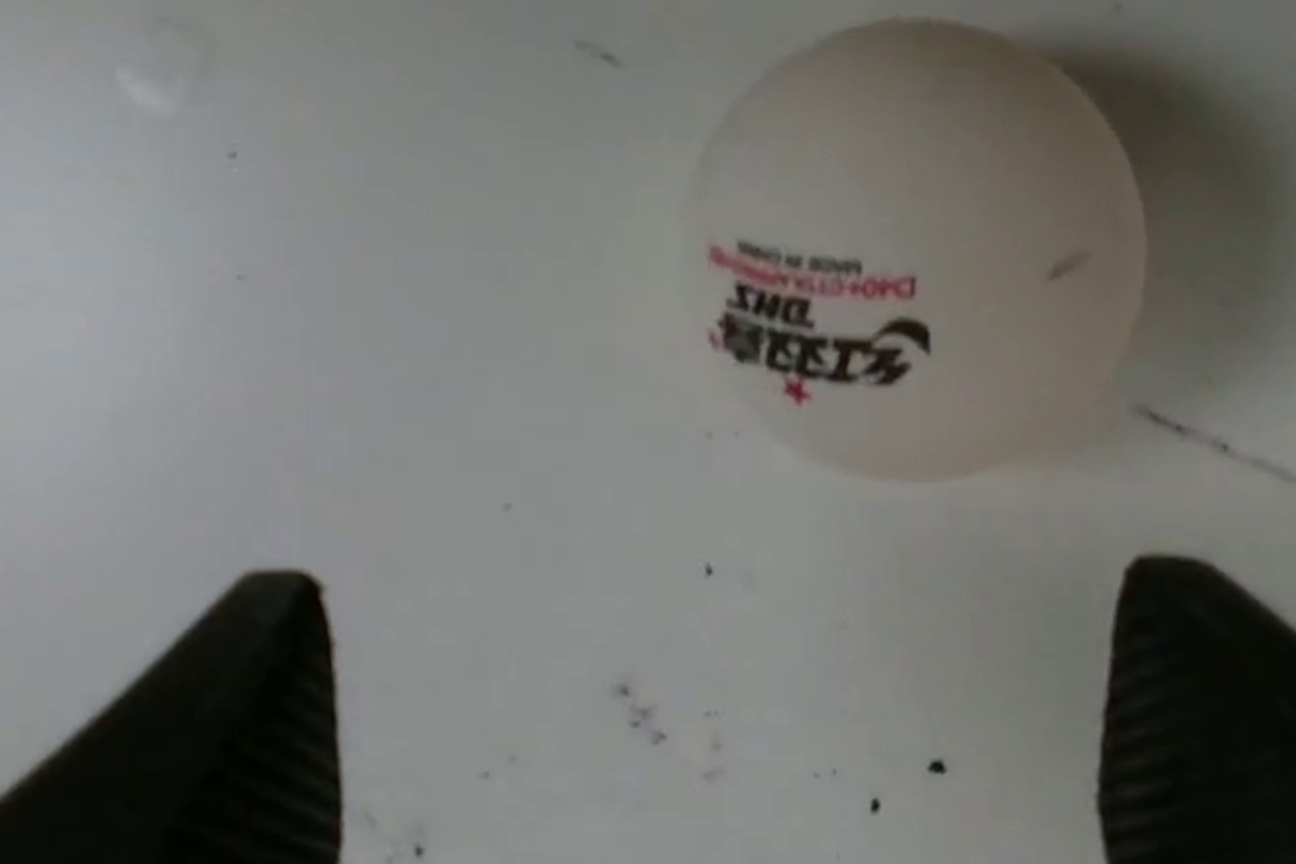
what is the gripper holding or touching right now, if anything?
nothing, the jaws are open and empty
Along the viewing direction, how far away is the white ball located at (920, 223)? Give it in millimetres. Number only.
141
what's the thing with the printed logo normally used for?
It's normally hit back and forth with paddles in a game of table tennis.
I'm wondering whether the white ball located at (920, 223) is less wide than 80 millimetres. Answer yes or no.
Yes
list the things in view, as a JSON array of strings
["white table tennis ball", "black gripper fingers", "white surface with dark marks"]
